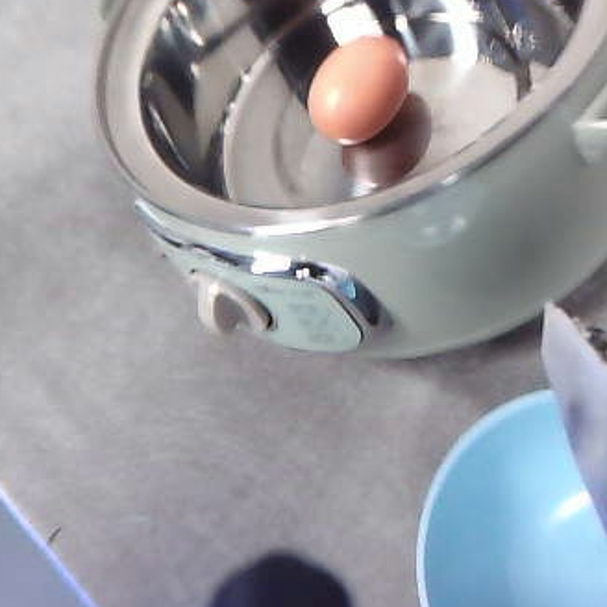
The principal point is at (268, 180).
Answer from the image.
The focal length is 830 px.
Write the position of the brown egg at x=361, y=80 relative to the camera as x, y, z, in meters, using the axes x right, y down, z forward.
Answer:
[0.043, -0.046, 0.386]
